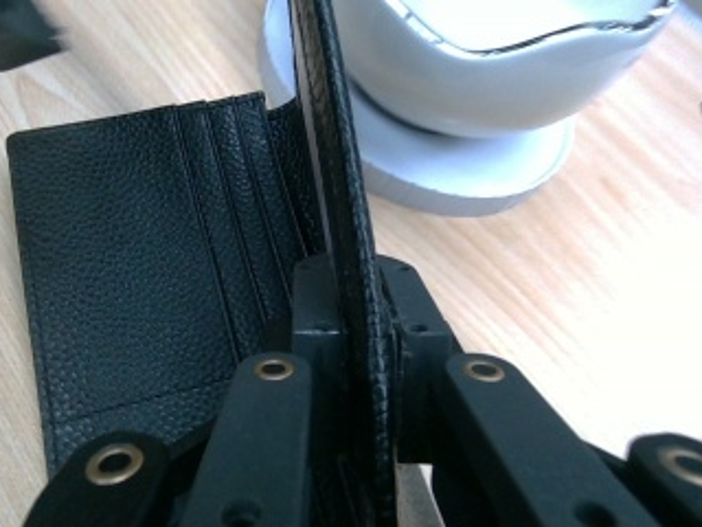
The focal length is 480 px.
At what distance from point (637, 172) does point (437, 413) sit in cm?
27.3

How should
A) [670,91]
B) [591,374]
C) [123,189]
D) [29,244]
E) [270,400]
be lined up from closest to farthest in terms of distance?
[270,400] → [29,244] → [123,189] → [591,374] → [670,91]

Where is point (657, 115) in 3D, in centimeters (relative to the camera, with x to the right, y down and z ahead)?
(19.8, -9.7, 32.6)

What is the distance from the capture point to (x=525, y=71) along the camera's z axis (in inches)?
6.27

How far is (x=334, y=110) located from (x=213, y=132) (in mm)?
101

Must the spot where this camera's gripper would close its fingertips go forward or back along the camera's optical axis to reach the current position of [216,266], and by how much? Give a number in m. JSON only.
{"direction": "forward", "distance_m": 0.032}

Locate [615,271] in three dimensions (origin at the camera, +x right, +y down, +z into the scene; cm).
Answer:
(12.8, 0.4, 24.2)

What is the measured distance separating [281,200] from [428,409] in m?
0.105

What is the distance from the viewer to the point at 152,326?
127mm

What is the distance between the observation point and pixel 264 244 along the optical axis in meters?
0.156

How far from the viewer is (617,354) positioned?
0.217 m

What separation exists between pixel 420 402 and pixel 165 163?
123 mm

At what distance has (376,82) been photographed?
182mm

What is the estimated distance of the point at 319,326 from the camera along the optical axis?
0.081 m

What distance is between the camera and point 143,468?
55 mm

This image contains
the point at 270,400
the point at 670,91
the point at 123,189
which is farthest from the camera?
the point at 670,91

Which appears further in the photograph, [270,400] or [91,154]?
[91,154]

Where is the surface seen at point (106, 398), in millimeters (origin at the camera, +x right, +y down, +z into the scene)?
(-60, 33, 111)

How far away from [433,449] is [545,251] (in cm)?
17.6

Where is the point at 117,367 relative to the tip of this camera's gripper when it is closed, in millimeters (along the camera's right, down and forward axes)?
(-59, 20, 4)

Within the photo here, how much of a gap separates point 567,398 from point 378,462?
0.149 m

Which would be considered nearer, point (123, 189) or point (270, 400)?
point (270, 400)

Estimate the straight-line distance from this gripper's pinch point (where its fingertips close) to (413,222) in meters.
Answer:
0.105

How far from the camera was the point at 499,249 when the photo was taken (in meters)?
0.222

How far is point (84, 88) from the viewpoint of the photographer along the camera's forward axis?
184 mm

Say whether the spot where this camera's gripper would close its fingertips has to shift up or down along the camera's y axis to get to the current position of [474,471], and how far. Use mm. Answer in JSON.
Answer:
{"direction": "down", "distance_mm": 20}

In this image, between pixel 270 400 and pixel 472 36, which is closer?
pixel 270 400
